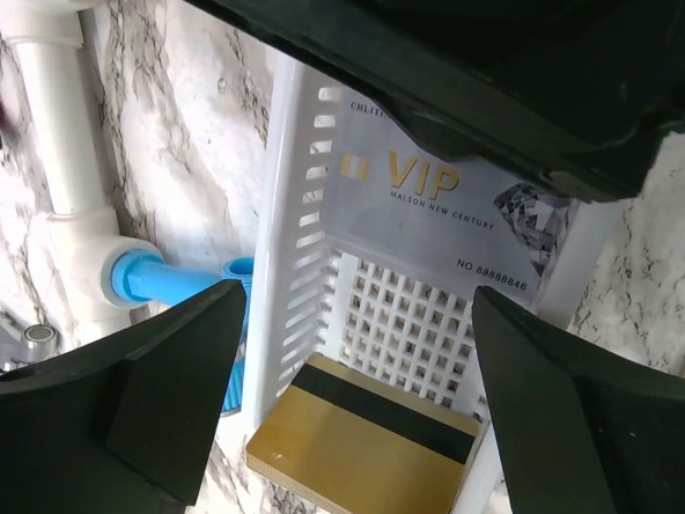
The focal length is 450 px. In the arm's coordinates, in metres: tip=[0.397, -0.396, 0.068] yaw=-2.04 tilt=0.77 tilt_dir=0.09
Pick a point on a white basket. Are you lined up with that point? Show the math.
White basket: pixel (322, 300)
Going straight down, the gripper lands at: (406, 264)
Offset right in the picture ≈ -0.045 m
Offset up in the picture ≈ -0.025 m
Picture right, in the arm's axes = (cos(yaw), sin(yaw)) = (cos(-2.04), sin(-2.04)) = (-0.452, -0.892)
Picture up, in the arm's axes = (-sin(yaw), cos(yaw)) = (0.892, -0.452)
Move = offset right × picture right + offset up × picture up = -0.045 × (-0.452, -0.892) + (-0.025) × (0.892, -0.452) = (-0.002, 0.051) m
New position = tip + move = (0.397, -0.396) + (-0.002, 0.051) = (0.395, -0.345) m
Length of the move = √((-0.002)² + 0.051²) = 0.051 m
Lined up (within 0.02 m)? 0.051 ≥ 0.02, so no
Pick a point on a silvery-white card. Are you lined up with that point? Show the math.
Silvery-white card: pixel (458, 227)
Going straight down, the gripper lands at: (406, 264)
Offset right in the picture ≈ 0.022 m
Offset up in the picture ≈ 0.018 m
Picture right, in the arm's axes = (cos(yaw), sin(yaw)) = (cos(-2.04), sin(-2.04)) = (-0.452, -0.892)
Picture up, in the arm's axes = (-sin(yaw), cos(yaw)) = (0.892, -0.452)
Move = offset right × picture right + offset up × picture up = 0.022 × (-0.452, -0.892) + 0.018 × (0.892, -0.452) = (0.006, -0.028) m
New position = tip + move = (0.397, -0.396) + (0.006, -0.028) = (0.403, -0.424) m
Length of the move = √(0.006² + (-0.028)²) = 0.029 m
Lined up (within 0.02 m)? 0.029 ≥ 0.02, so no
